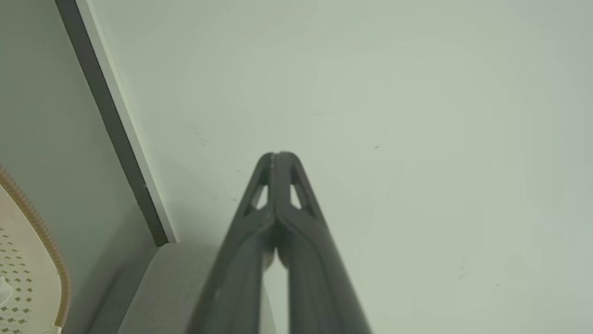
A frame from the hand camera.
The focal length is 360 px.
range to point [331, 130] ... 28.1 inches.
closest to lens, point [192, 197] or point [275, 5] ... Point [275, 5].
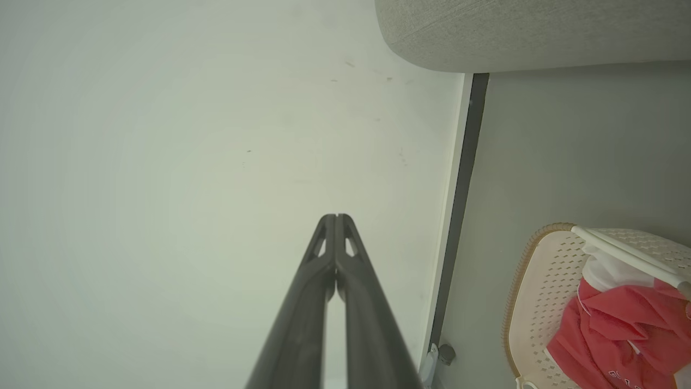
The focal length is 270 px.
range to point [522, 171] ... 22.3 inches.
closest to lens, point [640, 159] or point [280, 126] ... Point [640, 159].
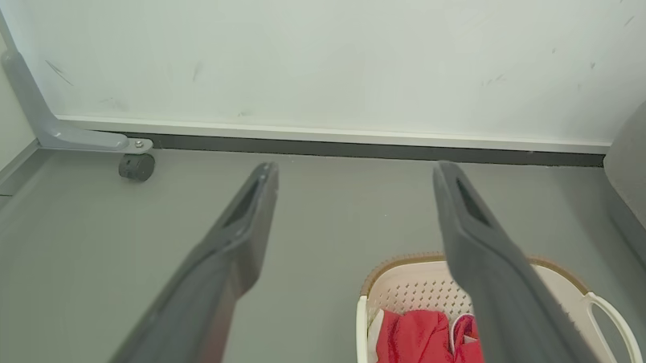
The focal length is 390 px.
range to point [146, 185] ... 30.2 inches.
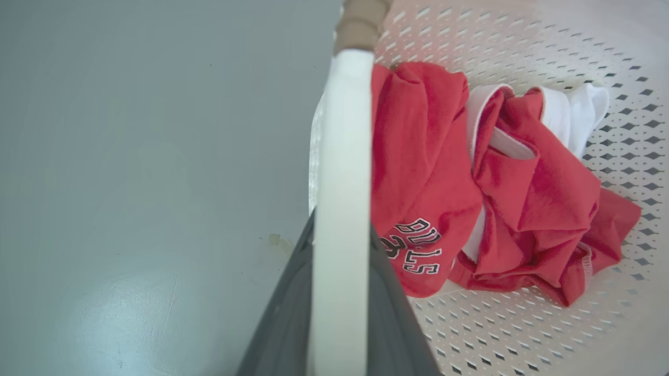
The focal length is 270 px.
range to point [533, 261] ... 8.3 inches.
